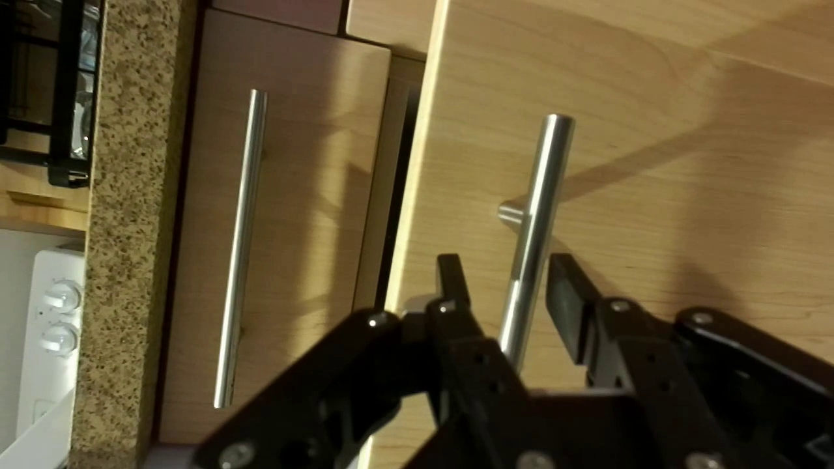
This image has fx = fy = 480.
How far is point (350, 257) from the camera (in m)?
0.350
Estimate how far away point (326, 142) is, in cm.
33.2
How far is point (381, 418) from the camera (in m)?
0.119
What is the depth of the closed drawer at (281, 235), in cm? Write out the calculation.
Physical span ≈ 12.1 cm
Edge pixels: (182, 224), (361, 245)
Span in the image = √((361 − 182)² + (245 − 224)²) = 180 px
Depth = focal length × physical span ÷ span in the image = 480 × 12.1 ÷ 180 = 32.3 cm
